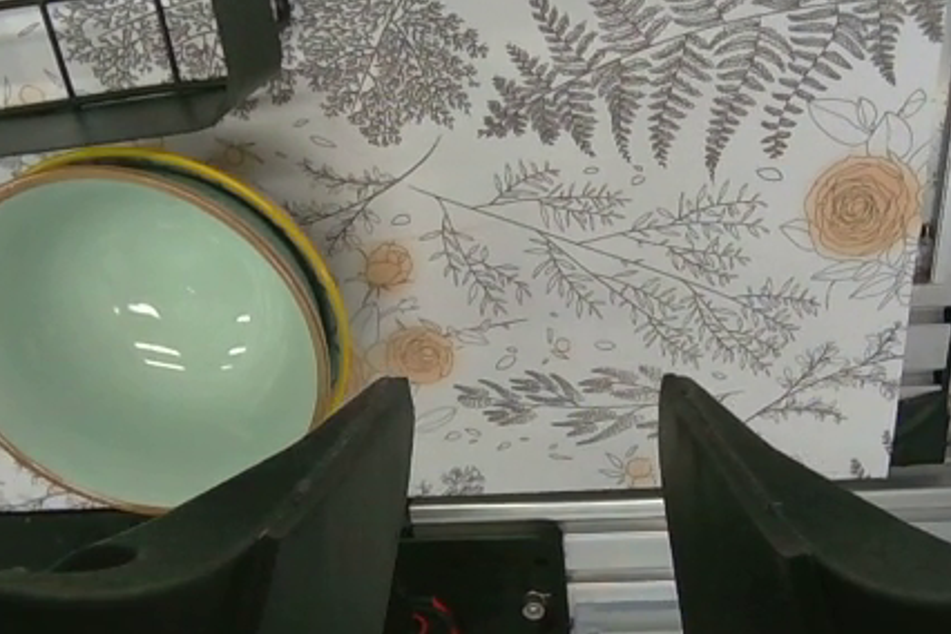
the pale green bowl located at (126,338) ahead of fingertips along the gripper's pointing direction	94 mm
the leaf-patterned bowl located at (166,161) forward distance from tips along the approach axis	108 mm
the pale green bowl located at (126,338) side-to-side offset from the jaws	left: 140 mm
